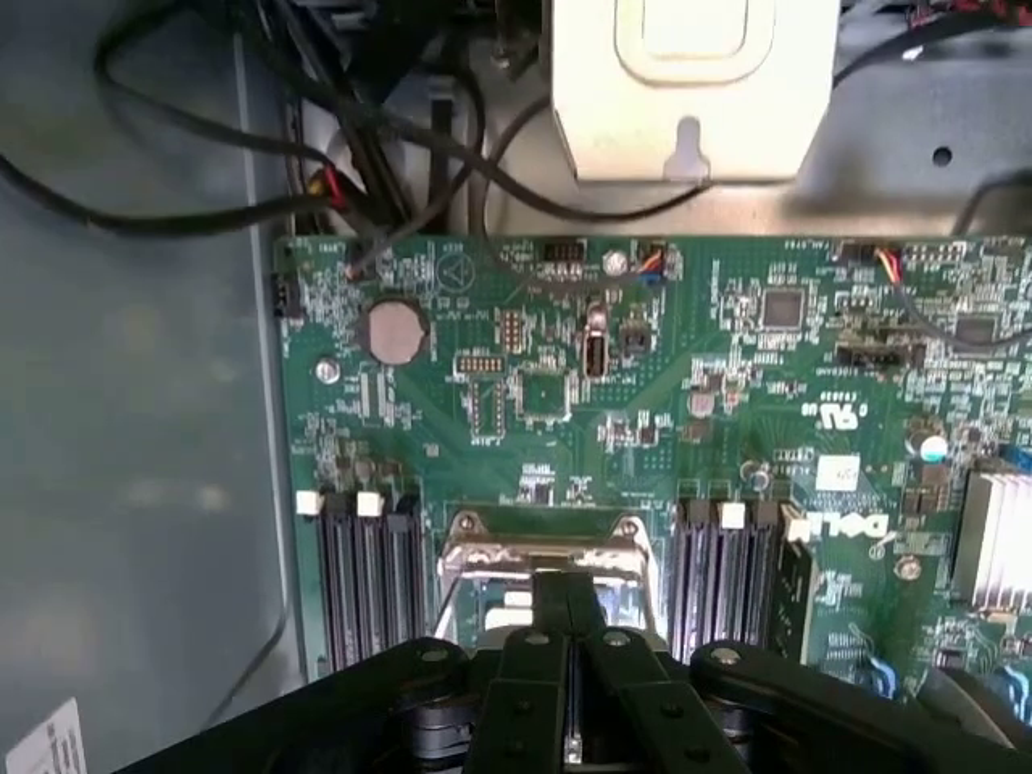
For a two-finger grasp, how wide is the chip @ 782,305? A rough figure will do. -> 12 millimetres
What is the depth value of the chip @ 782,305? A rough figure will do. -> 196 millimetres
